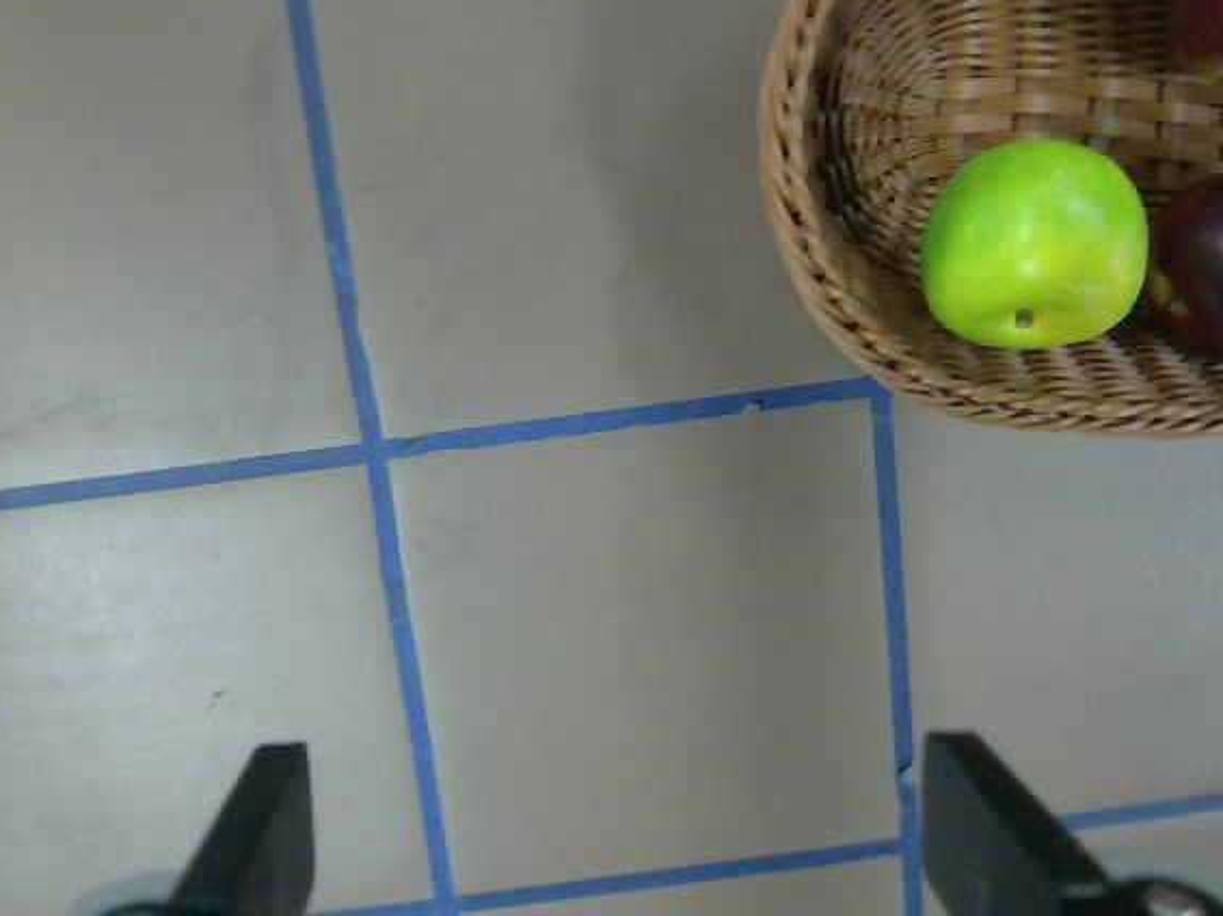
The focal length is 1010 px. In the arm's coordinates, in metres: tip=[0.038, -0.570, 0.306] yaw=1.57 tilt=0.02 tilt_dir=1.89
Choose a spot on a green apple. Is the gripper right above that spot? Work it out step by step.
Green apple: at (1033, 247)
Spot straight below the gripper: (549, 453)
Error right in the image ~ 0.177 m
Error up in the image ~ 0.088 m
Image right, in the arm's axes = (cos(yaw), sin(yaw)) = (cos(1.57), sin(1.57)) = (0.001, 1.000)
Image up, in the arm's axes = (-sin(yaw), cos(yaw)) = (-1.000, 0.001)
Move = error right * image right + error up * image up = 0.177 * (0.001, 1.000) + 0.088 * (-1.000, 0.001) = (-0.088, 0.177) m
Goal = tip + move = (0.038, -0.570) + (-0.088, 0.177) = (-0.050, -0.393) m
Distance to move = sqrt((-0.088)**2 + 0.177**2) = 0.198 m
Lined up (within 0.02 m)? 0.198 >= 0.02, so no
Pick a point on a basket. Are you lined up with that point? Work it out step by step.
Basket: at (966, 18)
Spot straight below the gripper: (549, 453)
Error right in the image ~ 0.180 m
Error up in the image ~ 0.187 m
Image right, in the arm's axes = (cos(yaw), sin(yaw)) = (cos(1.57), sin(1.57)) = (0.001, 1.000)
Image up, in the arm's axes = (-sin(yaw), cos(yaw)) = (-1.000, 0.001)
Move = error right * image right + error up * image up = 0.180 * (0.001, 1.000) + 0.187 * (-1.000, 0.001) = (-0.187, 0.180) m
Goal = tip + move = (0.038, -0.570) + (-0.187, 0.180) = (-0.149, -0.390) m
Distance to move = sqrt((-0.187)**2 + 0.180**2) = 0.260 m
Lined up (within 0.02 m)? 0.260 >= 0.02, so no
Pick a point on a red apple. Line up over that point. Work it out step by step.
Red apple: at (1187, 234)
Spot straight below the gripper: (549, 453)
Error right in the image ~ 0.264 m
Error up in the image ~ 0.093 m
Image right, in the arm's axes = (cos(yaw), sin(yaw)) = (cos(1.57), sin(1.57)) = (0.001, 1.000)
Image up, in the arm's axes = (-sin(yaw), cos(yaw)) = (-1.000, 0.001)
Move = error right * image right + error up * image up = 0.264 * (0.001, 1.000) + 0.093 * (-1.000, 0.001) = (-0.093, 0.264) m
Goal = tip + move = (0.038, -0.570) + (-0.093, 0.264) = (-0.055, -0.306) m
Distance to move = sqrt((-0.093)**2 + 0.264**2) = 0.280 m
Already lined up (within 0.02 m)? 0.280 >= 0.02, so no
